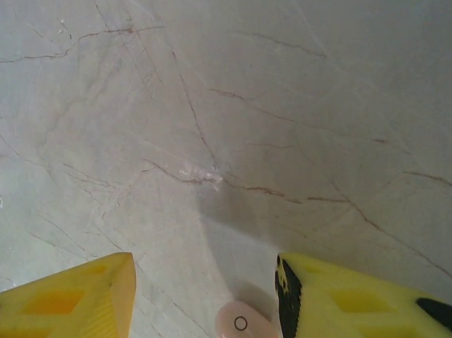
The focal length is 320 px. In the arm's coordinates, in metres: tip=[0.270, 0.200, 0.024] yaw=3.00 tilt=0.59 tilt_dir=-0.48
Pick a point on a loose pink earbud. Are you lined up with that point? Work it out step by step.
Loose pink earbud: pixel (241, 323)
Spot straight below the gripper: (228, 245)
Gap right in the picture ≈ 0.007 m
Gap up in the picture ≈ -0.027 m
Picture right, in the arm's axes = (cos(yaw), sin(yaw)) = (cos(3.00), sin(3.00)) = (-0.990, 0.141)
Picture up, in the arm's axes = (-sin(yaw), cos(yaw)) = (-0.141, -0.990)
Move = gap right × picture right + gap up × picture up = 0.007 × (-0.990, 0.141) + (-0.027) × (-0.141, -0.990) = (-0.003, 0.028) m
New position = tip + move = (0.270, 0.200) + (-0.003, 0.028) = (0.267, 0.228) m
Length of the move = √((-0.003)² + 0.028²) = 0.028 m
Lined up (within 0.02 m)? 0.028 ≥ 0.02, so no
